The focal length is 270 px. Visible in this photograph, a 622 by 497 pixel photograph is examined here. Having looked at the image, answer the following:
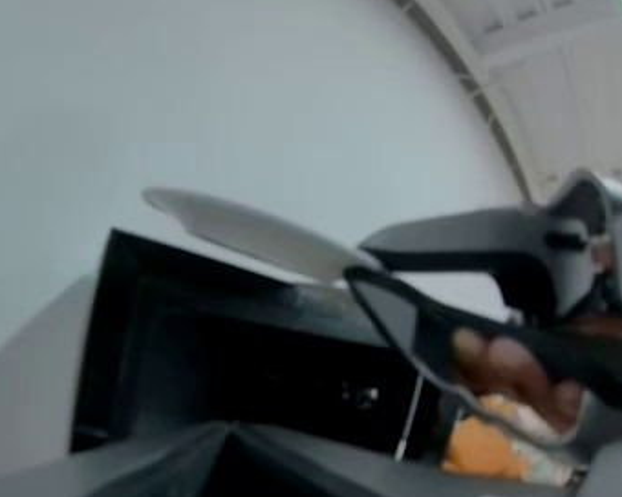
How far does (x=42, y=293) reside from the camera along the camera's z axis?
0.920 ft

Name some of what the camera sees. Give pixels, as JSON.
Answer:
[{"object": "plate", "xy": [235, 229]}]

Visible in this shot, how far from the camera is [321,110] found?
0.737 meters

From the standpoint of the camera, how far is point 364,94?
0.898 meters

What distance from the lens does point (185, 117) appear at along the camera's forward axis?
474 mm

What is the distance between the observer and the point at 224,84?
1.777ft

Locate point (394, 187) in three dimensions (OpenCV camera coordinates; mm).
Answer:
(272, -199, 926)

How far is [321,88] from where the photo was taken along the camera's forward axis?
75.1cm

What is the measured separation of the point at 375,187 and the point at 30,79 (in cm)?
85.8

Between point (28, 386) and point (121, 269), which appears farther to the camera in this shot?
point (28, 386)

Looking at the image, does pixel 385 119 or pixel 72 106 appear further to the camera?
pixel 385 119

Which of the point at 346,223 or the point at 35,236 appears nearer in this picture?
the point at 35,236

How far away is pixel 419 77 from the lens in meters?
1.264

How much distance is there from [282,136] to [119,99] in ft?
1.169

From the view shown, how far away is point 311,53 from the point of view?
754 millimetres

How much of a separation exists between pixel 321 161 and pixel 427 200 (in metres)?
0.567

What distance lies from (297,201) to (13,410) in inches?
26.99

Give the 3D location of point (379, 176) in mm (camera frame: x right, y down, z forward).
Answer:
(213, -221, 876)
